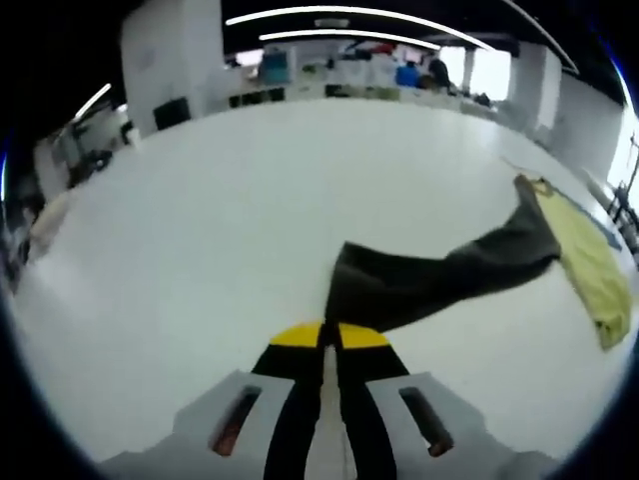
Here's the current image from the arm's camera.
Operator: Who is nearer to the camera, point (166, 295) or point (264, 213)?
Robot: point (166, 295)
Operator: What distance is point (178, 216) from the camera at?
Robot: 20.1cm
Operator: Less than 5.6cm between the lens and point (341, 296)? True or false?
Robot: false
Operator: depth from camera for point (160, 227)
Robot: 18.8cm
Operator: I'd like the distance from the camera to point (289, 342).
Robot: 8.7cm
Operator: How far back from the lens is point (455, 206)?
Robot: 20.9cm
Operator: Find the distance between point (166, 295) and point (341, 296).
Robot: 14.0cm
